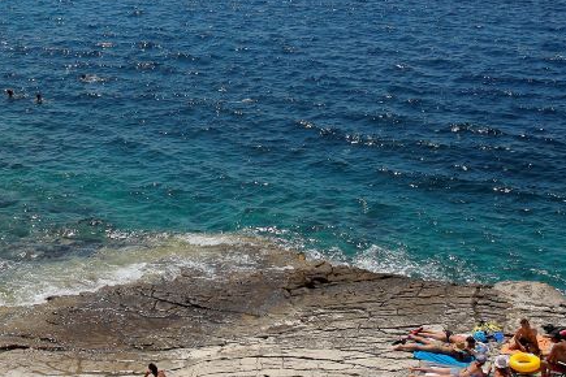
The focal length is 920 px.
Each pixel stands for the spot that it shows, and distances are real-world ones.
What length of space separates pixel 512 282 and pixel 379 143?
43.9 ft

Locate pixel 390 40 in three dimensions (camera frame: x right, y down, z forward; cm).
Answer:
(688, -948, 5873)

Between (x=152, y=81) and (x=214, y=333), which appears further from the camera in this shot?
(x=152, y=81)

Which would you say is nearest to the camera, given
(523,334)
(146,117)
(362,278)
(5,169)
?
(523,334)

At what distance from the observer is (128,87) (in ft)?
156

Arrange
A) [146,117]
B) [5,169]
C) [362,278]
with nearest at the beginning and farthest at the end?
[362,278]
[5,169]
[146,117]

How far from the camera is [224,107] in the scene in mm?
44099

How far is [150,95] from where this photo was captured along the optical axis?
46.0m

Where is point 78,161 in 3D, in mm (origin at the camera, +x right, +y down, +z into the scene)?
(-8333, -1089, 36863)

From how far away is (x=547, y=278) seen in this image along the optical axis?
2845cm

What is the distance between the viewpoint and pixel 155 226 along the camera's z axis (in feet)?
102

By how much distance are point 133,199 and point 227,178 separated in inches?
157

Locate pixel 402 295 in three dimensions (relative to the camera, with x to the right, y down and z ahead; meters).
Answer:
(3.34, 3.00, 26.25)

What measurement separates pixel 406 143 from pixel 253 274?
1402 cm

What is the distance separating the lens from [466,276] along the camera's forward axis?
93.4 ft

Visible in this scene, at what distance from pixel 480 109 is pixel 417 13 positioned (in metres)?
25.3

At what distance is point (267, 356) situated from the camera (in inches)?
879

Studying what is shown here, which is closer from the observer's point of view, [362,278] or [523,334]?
[523,334]

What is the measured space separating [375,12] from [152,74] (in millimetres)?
24072

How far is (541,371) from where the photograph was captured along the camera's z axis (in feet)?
67.8

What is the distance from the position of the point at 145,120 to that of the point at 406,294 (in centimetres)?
1961

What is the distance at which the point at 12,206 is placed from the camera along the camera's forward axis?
1270 inches
